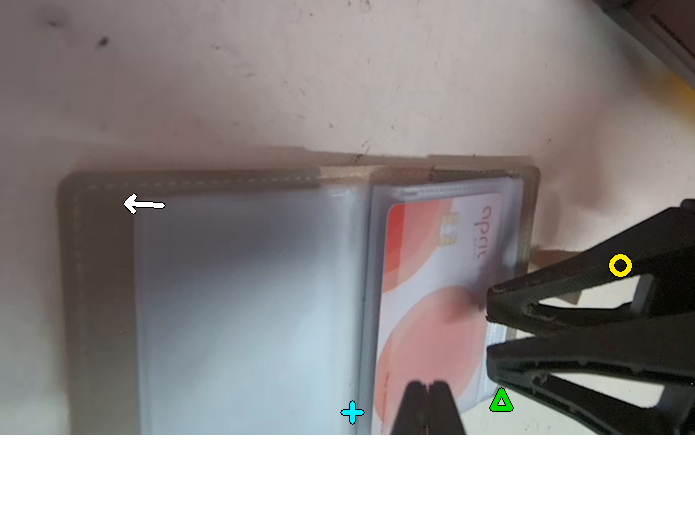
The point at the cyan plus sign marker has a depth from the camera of 151 mm.
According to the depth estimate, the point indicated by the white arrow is 109 mm from the camera.
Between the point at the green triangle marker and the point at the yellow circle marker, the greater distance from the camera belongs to the point at the green triangle marker.
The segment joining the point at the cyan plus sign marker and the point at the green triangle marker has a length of 92 mm.
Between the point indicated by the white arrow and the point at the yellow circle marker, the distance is 148 mm.
